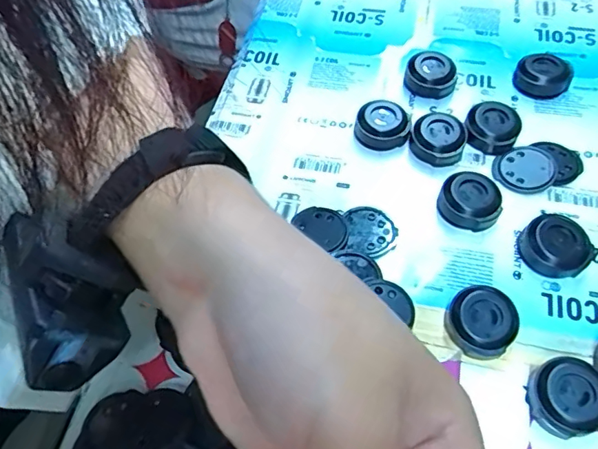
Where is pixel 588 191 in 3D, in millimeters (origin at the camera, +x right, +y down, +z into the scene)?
(152, -17, 266)

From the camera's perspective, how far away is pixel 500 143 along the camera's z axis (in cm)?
27.6

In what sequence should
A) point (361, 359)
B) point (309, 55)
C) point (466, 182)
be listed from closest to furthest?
point (361, 359) < point (466, 182) < point (309, 55)

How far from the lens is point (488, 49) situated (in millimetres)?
330

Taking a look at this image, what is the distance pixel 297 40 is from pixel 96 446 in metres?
0.267

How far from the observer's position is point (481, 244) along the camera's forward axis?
0.826ft

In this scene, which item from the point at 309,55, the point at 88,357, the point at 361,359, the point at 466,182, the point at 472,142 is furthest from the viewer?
the point at 309,55

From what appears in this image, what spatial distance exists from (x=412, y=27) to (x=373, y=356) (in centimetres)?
28.8

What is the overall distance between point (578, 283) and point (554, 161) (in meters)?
0.072

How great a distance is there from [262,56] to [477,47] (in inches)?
5.56

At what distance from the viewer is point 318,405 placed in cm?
10.8

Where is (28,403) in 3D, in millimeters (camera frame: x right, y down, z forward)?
(-108, 72, 202)

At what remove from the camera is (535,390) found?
0.207 meters

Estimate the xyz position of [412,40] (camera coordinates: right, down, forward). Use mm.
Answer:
(75, -121, 334)

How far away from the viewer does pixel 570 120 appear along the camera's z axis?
29.3 cm

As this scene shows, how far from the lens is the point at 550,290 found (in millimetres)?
238

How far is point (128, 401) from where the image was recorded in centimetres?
21.6

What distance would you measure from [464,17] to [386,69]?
75 millimetres

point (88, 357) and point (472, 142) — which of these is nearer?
point (88, 357)

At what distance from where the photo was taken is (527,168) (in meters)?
0.270

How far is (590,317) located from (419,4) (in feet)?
0.780

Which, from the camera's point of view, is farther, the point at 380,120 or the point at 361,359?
the point at 380,120

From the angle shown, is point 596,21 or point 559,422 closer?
point 559,422
